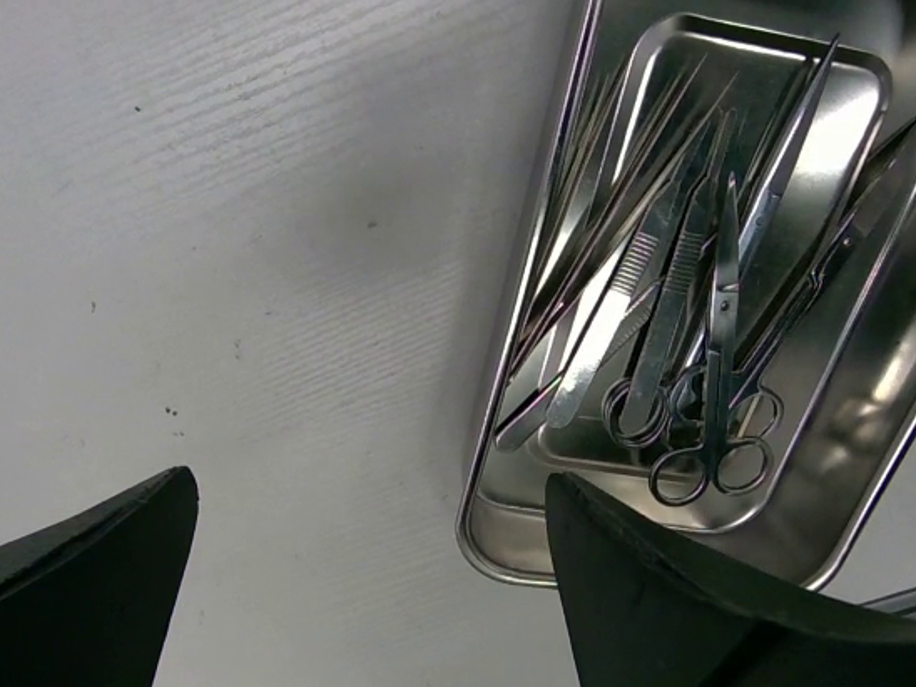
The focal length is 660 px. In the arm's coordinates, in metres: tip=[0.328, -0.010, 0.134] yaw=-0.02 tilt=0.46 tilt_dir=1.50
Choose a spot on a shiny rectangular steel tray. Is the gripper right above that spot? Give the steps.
Shiny rectangular steel tray: pixel (856, 408)
Going straight down, the gripper lands at: (378, 326)
Error right in the picture: about 0.186 m
Error up in the picture: about -0.025 m
Picture right, in the arm's axes = (cos(yaw), sin(yaw)) = (cos(-0.02), sin(-0.02)) = (1.000, -0.020)
Picture up, in the arm's axes = (-sin(yaw), cos(yaw)) = (0.020, 1.000)
Move = error right * picture right + error up * picture up = 0.186 * (1.000, -0.020) + (-0.025) * (0.020, 1.000) = (0.185, -0.029) m
Goal = tip + move = (0.328, -0.010) + (0.185, -0.029) = (0.513, -0.039) m
Length of the move = sqrt(0.185^2 + (-0.029)^2) = 0.187 m
Lined up (within 0.02 m)? 0.187 >= 0.02, so no
